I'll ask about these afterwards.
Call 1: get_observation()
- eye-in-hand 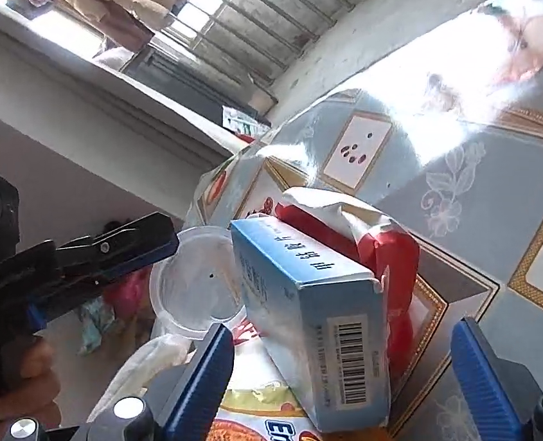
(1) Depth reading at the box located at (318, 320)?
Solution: 137mm.
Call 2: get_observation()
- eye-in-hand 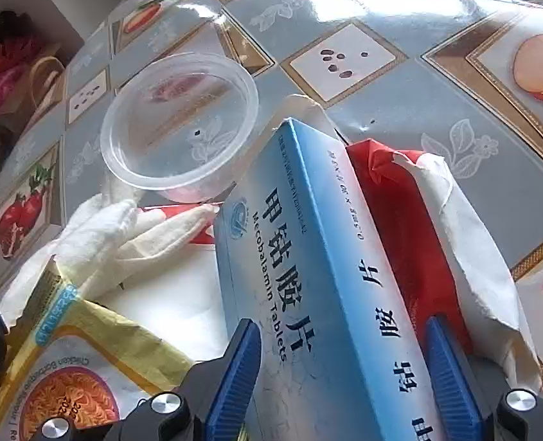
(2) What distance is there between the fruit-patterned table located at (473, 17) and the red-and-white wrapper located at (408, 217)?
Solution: 203mm.
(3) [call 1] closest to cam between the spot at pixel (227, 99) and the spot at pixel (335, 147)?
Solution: The spot at pixel (335, 147).
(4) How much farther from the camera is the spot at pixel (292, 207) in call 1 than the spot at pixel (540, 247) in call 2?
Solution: 62mm.
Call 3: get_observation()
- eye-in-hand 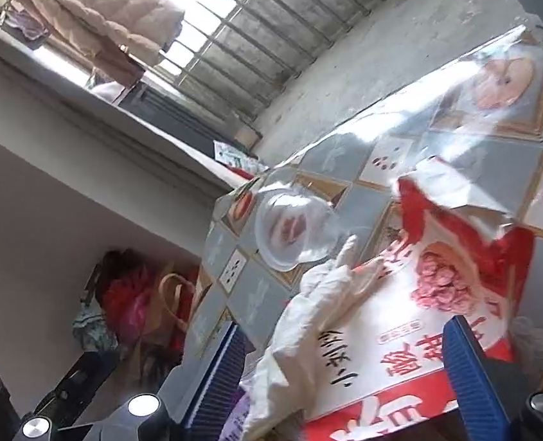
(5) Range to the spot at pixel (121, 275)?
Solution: 1437mm.
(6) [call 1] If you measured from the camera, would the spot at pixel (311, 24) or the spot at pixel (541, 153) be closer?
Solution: The spot at pixel (541, 153).
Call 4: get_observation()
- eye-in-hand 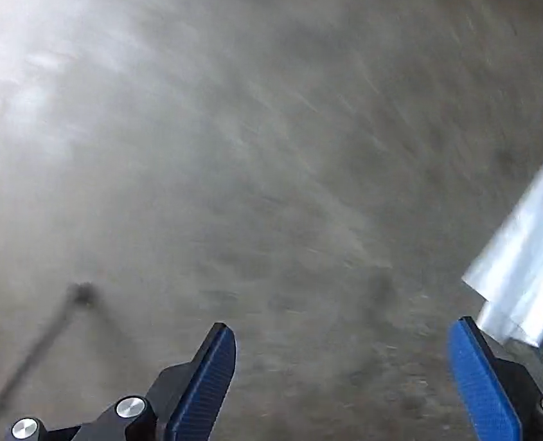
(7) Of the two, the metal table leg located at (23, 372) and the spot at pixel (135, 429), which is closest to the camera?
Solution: The spot at pixel (135, 429).
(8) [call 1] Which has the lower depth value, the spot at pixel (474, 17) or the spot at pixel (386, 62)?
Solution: The spot at pixel (474, 17).
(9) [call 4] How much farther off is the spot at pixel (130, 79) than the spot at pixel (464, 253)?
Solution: 162mm.
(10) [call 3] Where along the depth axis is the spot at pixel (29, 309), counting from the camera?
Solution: 1409mm.
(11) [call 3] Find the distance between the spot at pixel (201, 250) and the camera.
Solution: 1505mm.
